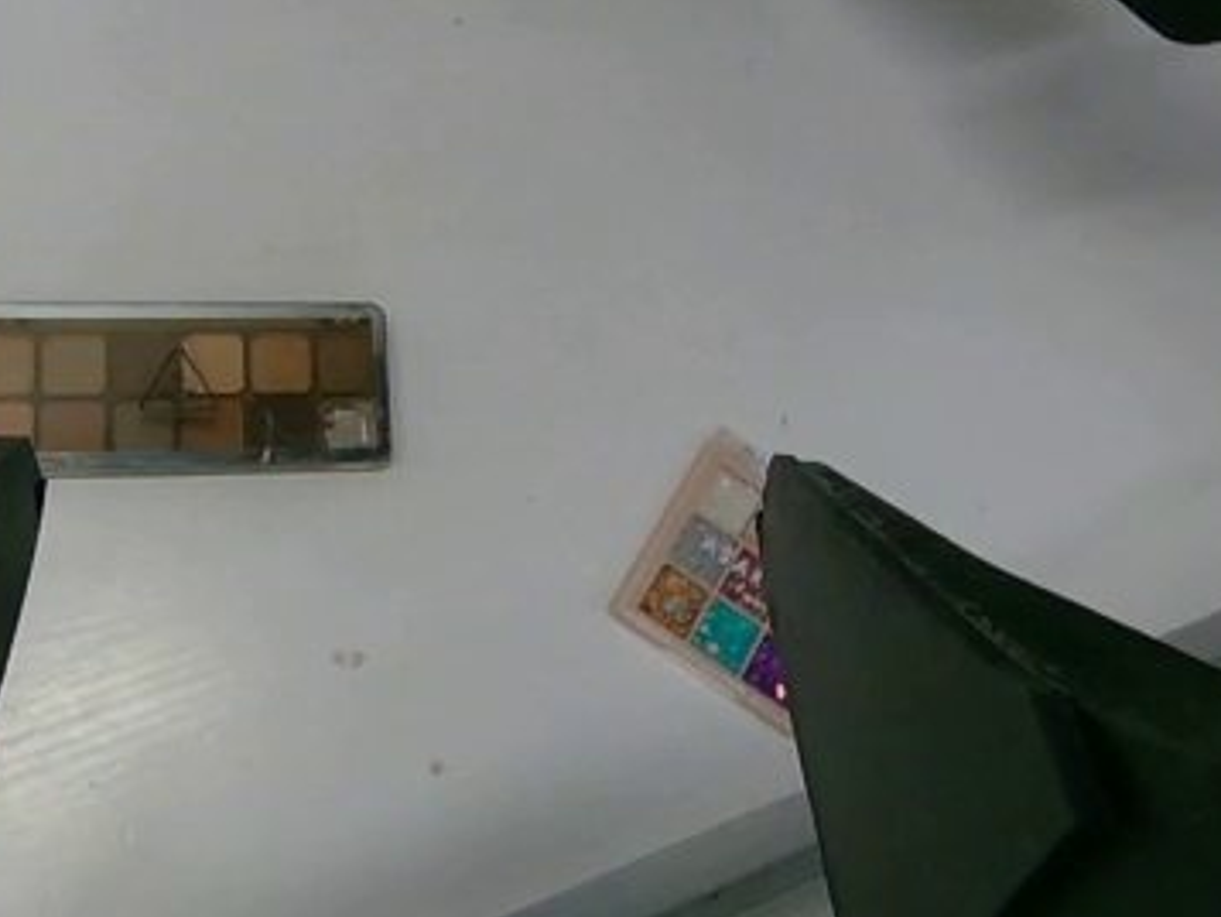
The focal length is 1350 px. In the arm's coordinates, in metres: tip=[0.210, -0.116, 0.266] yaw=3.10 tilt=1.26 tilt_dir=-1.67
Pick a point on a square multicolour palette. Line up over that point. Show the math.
Square multicolour palette: pixel (692, 597)
Going straight down, the gripper lands at: (256, 703)
Error right in the picture: about 0.132 m
Error up in the picture: about 0.036 m
Picture right, in the arm's axes = (cos(yaw), sin(yaw)) = (cos(3.10), sin(3.10)) = (-0.999, 0.042)
Picture up, in the arm's axes = (-sin(yaw), cos(yaw)) = (-0.042, -0.999)
Move = error right * picture right + error up * picture up = 0.132 * (-0.999, 0.042) + 0.036 * (-0.042, -0.999) = (-0.133, -0.030) m
Target = tip + move = (0.210, -0.116) + (-0.133, -0.030) = (0.077, -0.146) m
Distance to move = sqrt((-0.133)^2 + (-0.030)^2) = 0.136 m
Lined up before moving (within 0.02 m)? 0.136 >= 0.02, so no
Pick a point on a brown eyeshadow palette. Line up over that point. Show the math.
Brown eyeshadow palette: pixel (114, 384)
Going straight down, the gripper lands at: (256, 703)
Error right in the picture: about -0.049 m
Error up in the picture: about 0.091 m
Picture right, in the arm's axes = (cos(yaw), sin(yaw)) = (cos(3.10), sin(3.10)) = (-0.999, 0.042)
Picture up, in the arm's axes = (-sin(yaw), cos(yaw)) = (-0.042, -0.999)
Move = error right * picture right + error up * picture up = -0.049 * (-0.999, 0.042) + 0.091 * (-0.042, -0.999) = (0.045, -0.093) m
Target = tip + move = (0.210, -0.116) + (0.045, -0.093) = (0.255, -0.209) m
Distance to move = sqrt(0.045^2 + (-0.093)^2) = 0.103 m
Lined up before moving (within 0.02 m)? 0.103 >= 0.02, so no
